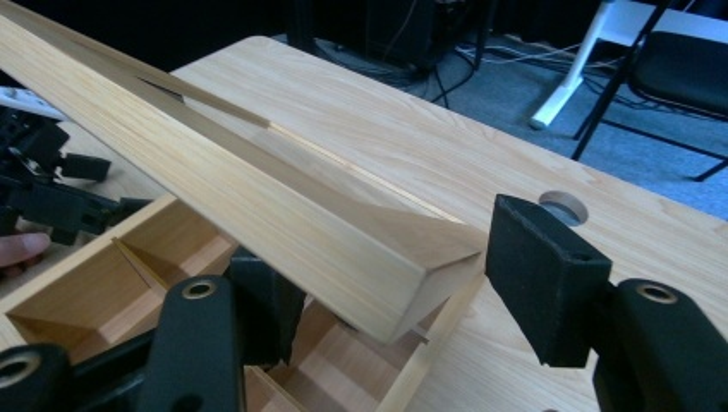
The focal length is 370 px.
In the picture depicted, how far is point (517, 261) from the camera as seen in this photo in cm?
8.6

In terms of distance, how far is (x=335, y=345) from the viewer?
0.28 meters

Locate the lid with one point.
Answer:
[258, 198]

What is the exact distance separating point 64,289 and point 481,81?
1.68m

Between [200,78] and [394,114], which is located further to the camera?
[200,78]

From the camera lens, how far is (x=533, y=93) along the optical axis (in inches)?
62.48

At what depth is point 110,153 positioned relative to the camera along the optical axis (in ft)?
1.40

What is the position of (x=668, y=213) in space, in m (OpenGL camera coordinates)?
(0.315, -0.008, -0.382)

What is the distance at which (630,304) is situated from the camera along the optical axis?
0.202 feet

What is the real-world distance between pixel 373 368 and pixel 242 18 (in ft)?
4.37

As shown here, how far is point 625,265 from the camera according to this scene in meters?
0.34

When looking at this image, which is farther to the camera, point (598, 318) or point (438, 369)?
point (438, 369)

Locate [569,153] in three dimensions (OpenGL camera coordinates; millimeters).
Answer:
(737, 186, -1331)

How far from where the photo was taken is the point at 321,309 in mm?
253

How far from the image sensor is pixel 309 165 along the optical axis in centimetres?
31.6

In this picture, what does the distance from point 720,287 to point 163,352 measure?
17.26 inches

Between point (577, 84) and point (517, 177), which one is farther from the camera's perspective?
point (577, 84)

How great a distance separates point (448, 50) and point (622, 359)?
1.81 meters
